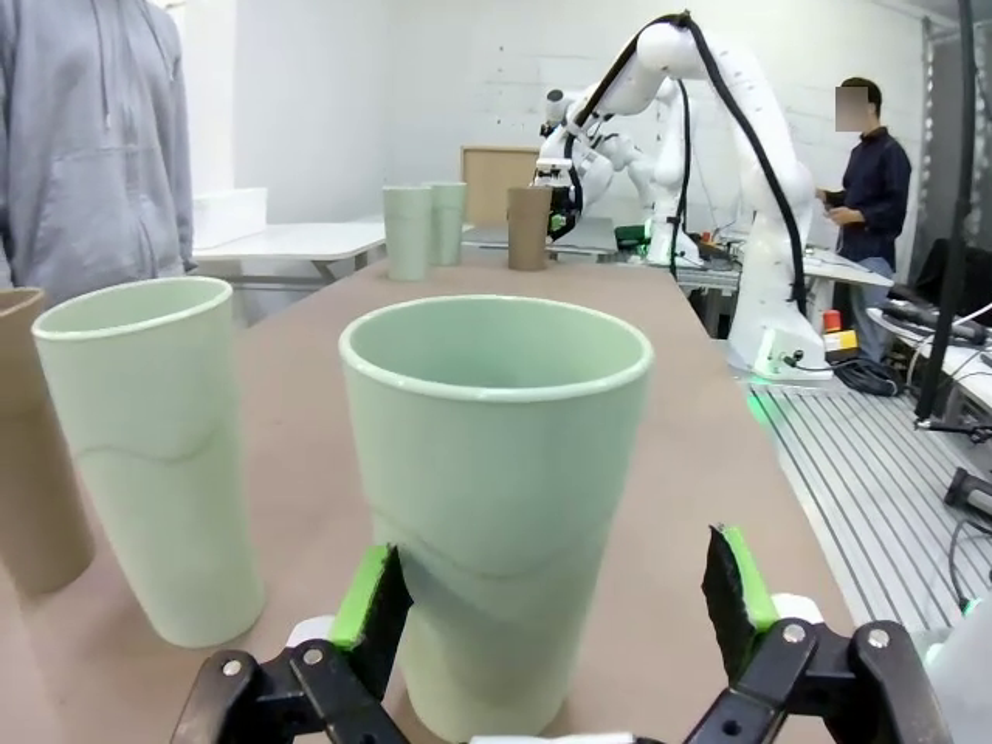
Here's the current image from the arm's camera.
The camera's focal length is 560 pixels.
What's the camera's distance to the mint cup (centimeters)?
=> 13.1
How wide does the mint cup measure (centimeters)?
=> 7.1
